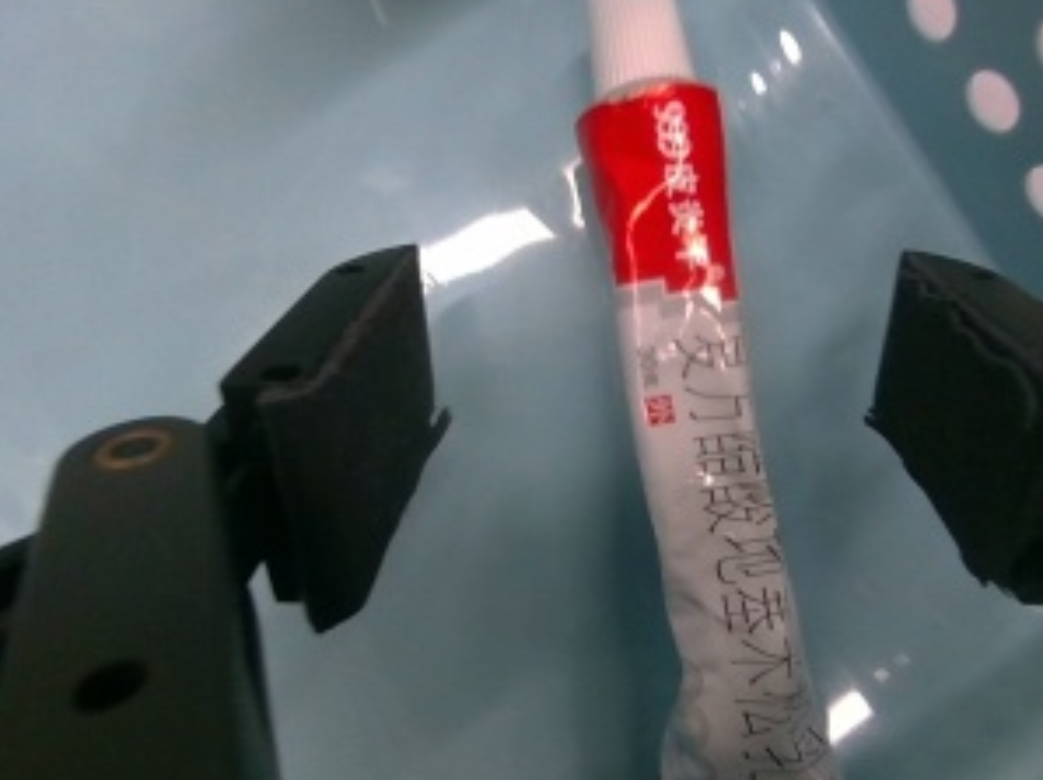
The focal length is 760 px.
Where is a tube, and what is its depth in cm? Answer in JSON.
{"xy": [747, 746], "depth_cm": 9.6}
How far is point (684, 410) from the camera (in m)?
0.10
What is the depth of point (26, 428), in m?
0.11
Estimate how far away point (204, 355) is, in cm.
11.5
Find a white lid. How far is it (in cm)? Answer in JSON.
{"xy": [638, 47], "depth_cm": 10.0}
